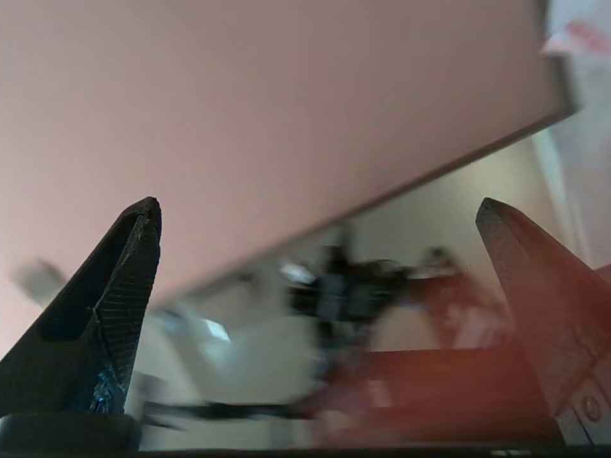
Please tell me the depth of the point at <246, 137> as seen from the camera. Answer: about 88.4 centimetres
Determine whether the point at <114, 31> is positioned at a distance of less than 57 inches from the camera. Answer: yes
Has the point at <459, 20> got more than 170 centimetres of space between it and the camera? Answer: no
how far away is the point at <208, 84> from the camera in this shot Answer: about 84.0 centimetres
